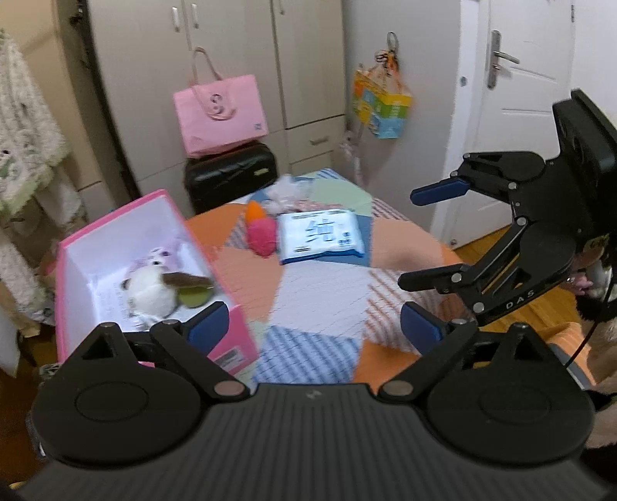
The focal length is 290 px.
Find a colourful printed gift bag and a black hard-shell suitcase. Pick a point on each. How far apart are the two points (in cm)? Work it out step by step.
Colourful printed gift bag: at (381, 104), depth ≈ 95.6 cm
Black hard-shell suitcase: at (232, 172), depth ≈ 99.5 cm
Difference across the image ≈ 59.7 cm
Depth difference = 99.5 − 95.6 = 3.9 cm
Total distance = √(difference across the image² + depth difference²) = √(59.7² + 3.9²) = 59.8 cm
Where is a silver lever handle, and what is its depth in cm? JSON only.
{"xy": [495, 59], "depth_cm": 69.4}
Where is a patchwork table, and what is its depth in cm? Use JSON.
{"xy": [319, 293], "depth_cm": 38.7}
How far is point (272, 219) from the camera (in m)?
0.462
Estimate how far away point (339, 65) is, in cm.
118.9
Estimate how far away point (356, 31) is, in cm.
104.5
